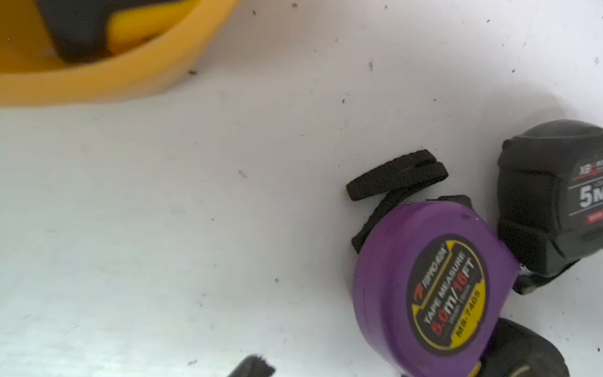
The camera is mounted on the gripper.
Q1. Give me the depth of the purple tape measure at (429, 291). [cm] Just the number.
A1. 13.7

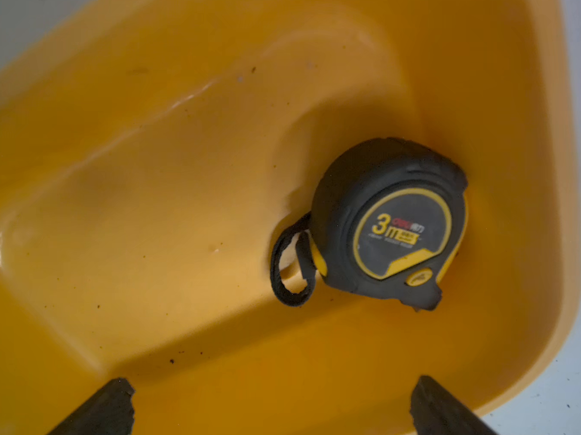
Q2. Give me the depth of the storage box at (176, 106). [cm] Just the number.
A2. 12.1

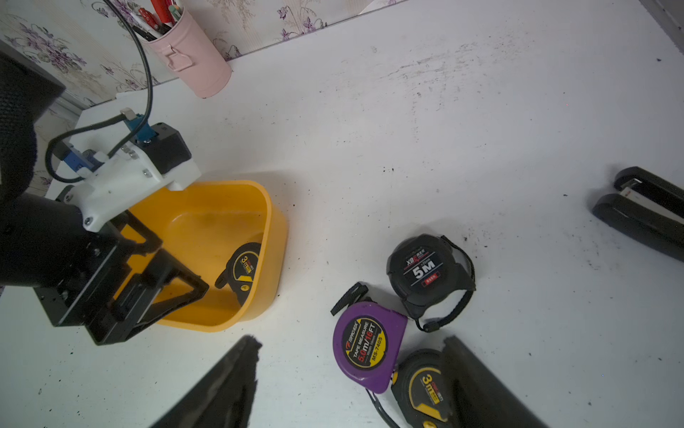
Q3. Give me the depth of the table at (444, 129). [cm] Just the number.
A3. 32.9

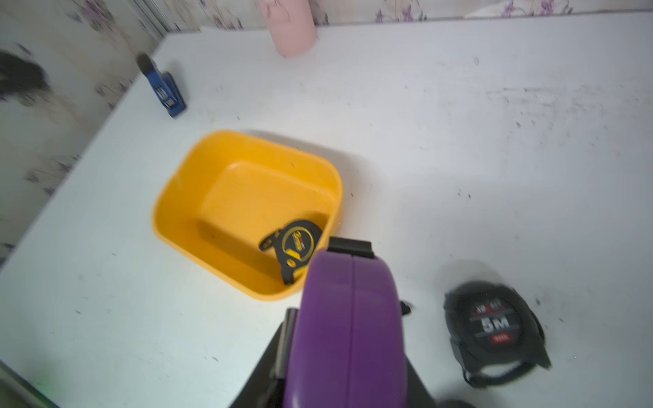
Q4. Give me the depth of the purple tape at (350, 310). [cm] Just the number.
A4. 6.6

